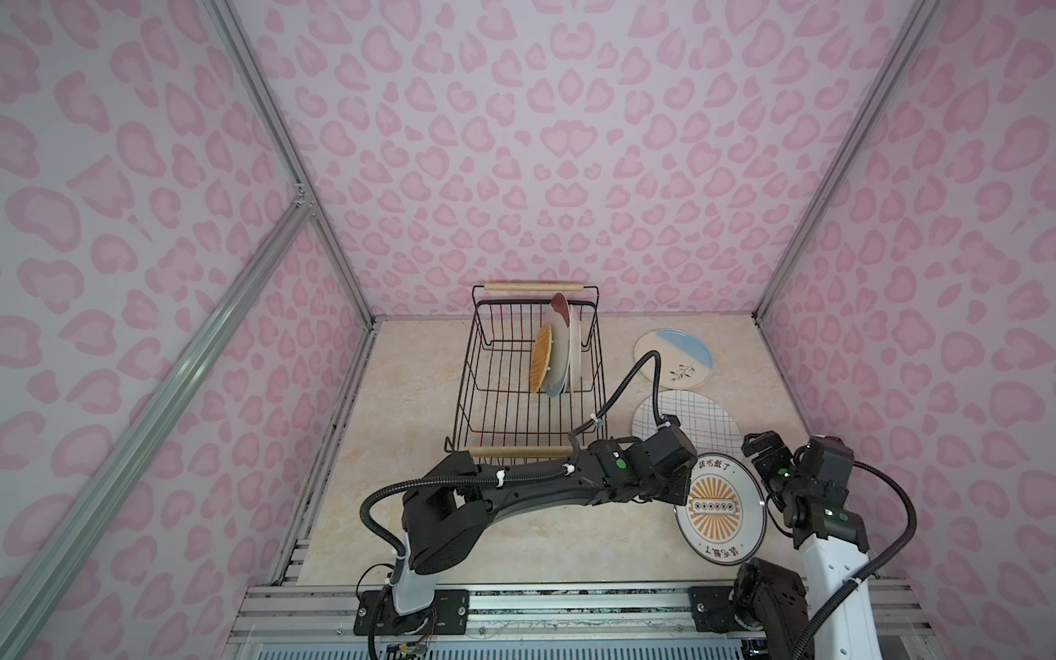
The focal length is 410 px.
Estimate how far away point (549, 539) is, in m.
0.834
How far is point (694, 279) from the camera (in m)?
1.173
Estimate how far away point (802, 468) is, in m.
0.634
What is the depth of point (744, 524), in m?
0.785
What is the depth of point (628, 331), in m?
1.197
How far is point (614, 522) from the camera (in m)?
0.856
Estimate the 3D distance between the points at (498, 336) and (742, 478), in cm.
67.8
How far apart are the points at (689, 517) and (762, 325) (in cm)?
75.1
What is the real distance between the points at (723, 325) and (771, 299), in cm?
15.3
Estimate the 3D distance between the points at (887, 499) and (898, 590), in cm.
16.4
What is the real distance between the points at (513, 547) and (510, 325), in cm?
53.5
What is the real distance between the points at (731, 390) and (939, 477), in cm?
41.7
